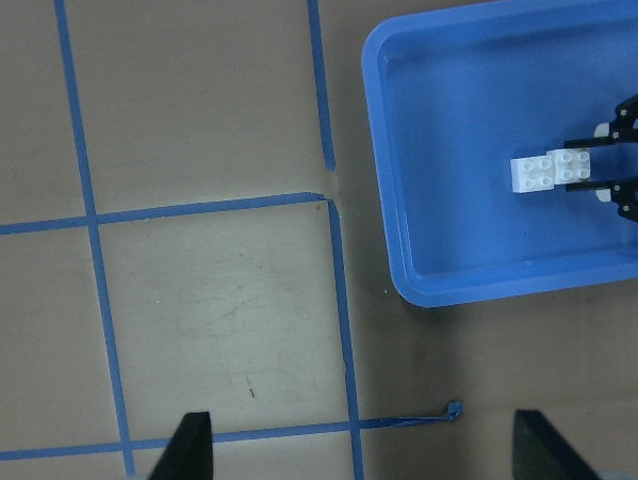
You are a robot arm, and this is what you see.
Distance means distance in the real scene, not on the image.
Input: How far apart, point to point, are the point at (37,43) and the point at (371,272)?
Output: 39.1 centimetres
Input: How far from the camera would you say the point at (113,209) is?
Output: 49.3 centimetres
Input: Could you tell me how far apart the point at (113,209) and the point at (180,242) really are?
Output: 7.4 centimetres
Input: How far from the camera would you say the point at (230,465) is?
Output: 52.1 centimetres
